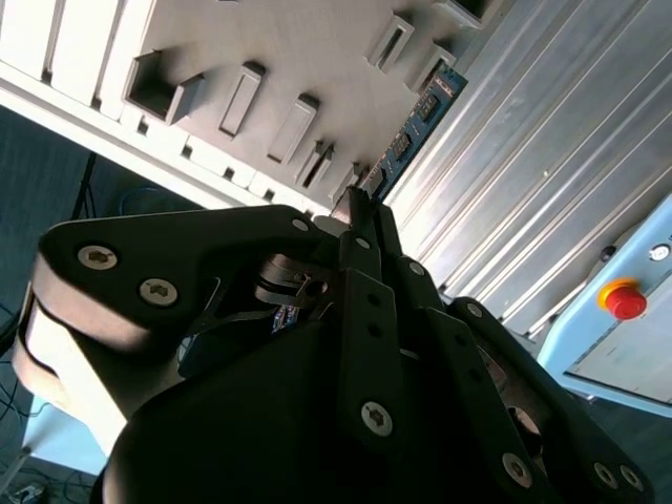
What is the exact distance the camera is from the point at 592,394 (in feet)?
1.48

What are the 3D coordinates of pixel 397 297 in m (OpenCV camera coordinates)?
(0.018, 0.014, 0.119)

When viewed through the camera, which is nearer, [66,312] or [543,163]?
[66,312]

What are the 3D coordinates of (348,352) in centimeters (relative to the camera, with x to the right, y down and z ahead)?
(0.3, 1.9, 7.7)

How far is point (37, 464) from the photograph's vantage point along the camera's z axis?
1978 millimetres

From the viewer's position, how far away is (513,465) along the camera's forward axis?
69 mm

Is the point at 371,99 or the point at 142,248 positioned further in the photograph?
the point at 371,99

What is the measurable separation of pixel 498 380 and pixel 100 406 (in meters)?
0.09

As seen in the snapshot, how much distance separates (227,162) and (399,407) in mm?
325

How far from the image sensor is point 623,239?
36.3cm

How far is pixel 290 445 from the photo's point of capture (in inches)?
2.51

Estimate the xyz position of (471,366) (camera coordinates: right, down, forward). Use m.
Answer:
(0.030, 0.025, 0.089)

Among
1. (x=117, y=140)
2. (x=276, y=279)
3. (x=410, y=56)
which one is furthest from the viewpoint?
(x=117, y=140)

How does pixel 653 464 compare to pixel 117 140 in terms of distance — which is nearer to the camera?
pixel 117 140

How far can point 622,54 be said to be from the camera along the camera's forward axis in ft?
1.00

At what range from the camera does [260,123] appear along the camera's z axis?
0.34 meters

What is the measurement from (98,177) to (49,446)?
1308 mm

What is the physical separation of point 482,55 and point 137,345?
0.32m

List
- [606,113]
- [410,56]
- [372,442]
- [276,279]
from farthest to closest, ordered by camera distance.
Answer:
[606,113] → [410,56] → [276,279] → [372,442]

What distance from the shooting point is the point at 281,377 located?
7.4 centimetres

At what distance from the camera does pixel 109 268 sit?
0.07 metres

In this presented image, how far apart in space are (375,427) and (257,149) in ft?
1.02

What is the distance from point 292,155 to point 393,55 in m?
0.11
